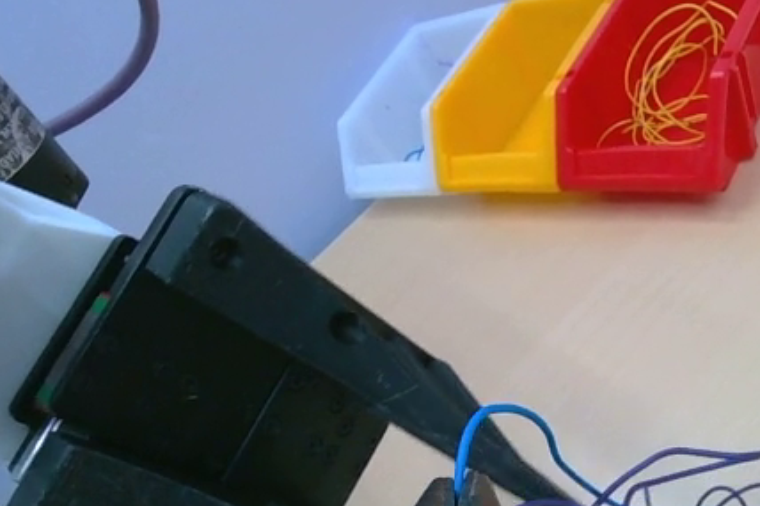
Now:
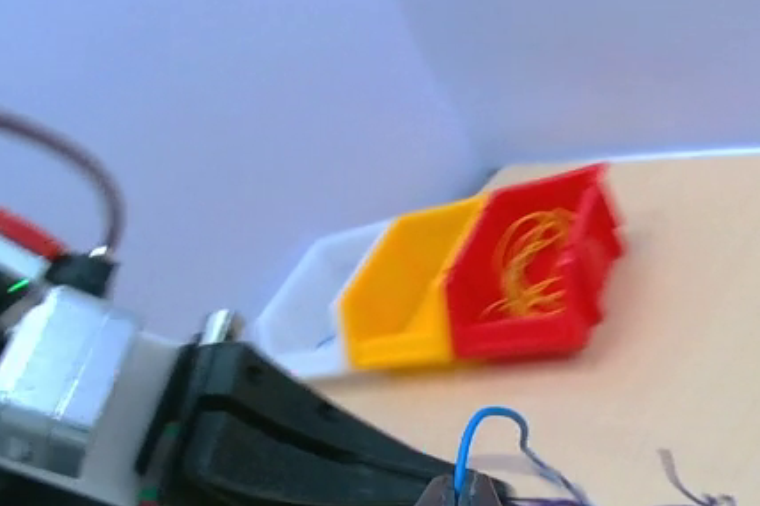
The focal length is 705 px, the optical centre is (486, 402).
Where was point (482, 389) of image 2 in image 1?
[592, 228]
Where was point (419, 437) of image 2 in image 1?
[511, 281]
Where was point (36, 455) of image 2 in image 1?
moved
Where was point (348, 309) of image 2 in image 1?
[440, 118]
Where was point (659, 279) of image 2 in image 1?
out of view
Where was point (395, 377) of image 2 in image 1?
[490, 204]
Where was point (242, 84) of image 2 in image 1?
out of view
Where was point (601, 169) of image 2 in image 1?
out of view
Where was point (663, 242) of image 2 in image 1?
out of view
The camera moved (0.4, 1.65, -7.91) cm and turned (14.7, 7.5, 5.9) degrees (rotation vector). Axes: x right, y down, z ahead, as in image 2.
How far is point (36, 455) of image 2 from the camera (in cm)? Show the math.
In image 1: it moved, so can't triangulate
Estimated depth ≈ 19.0 cm
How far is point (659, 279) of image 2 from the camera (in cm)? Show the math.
In image 1: out of view, so can't triangulate
Estimated depth ≈ 59.3 cm
